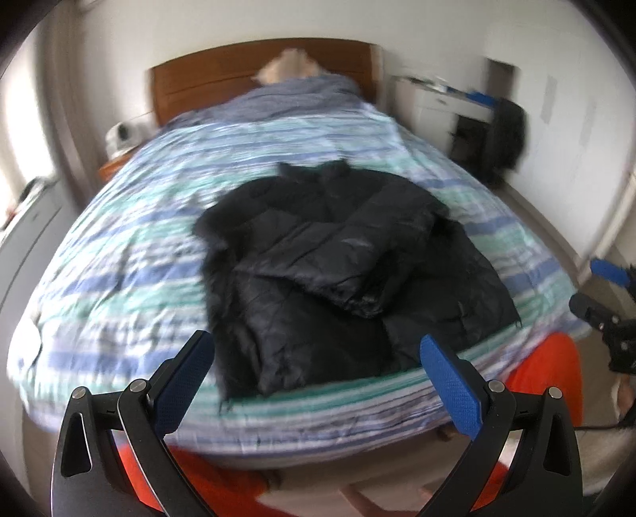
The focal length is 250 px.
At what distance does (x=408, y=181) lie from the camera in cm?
60.6

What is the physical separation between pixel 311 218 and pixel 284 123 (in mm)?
949

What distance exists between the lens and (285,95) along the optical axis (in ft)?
4.351

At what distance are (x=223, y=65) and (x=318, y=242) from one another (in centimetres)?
178.6

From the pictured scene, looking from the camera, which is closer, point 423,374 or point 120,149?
point 423,374

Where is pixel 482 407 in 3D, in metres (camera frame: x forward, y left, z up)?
(0.055, -0.054, -0.047)

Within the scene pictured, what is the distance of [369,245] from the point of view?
0.308 meters

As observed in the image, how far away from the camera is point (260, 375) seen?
0.253m

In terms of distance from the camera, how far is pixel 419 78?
1.633m

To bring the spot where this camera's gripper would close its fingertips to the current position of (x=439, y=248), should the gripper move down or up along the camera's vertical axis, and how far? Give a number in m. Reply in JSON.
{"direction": "up", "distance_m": 0.060}

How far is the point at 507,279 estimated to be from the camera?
1.295 ft

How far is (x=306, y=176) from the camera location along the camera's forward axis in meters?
0.633

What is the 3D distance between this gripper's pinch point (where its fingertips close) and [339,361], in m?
0.150

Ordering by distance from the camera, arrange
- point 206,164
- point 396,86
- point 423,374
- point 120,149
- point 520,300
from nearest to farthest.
point 423,374 < point 520,300 < point 206,164 < point 120,149 < point 396,86

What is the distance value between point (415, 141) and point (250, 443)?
51.25 inches

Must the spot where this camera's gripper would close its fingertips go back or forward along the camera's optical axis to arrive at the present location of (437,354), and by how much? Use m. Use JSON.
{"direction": "back", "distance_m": 0.038}

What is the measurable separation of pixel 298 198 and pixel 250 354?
0.395 m

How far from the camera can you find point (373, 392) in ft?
0.907

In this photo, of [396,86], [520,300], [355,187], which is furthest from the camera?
[396,86]

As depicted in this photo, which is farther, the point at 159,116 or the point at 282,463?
the point at 159,116

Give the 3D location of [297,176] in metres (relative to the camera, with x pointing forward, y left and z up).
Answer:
(0.632, 0.051, 0.231)

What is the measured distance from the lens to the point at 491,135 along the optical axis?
1448 millimetres

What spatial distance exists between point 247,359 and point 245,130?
1.184 metres

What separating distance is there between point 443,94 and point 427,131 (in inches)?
14.27

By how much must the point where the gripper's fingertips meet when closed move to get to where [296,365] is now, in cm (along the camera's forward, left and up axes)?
(12.1, 2.1, -7.8)

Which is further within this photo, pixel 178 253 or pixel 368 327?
pixel 178 253

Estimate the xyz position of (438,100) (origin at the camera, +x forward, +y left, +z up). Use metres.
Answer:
(1.408, -0.943, 1.248)
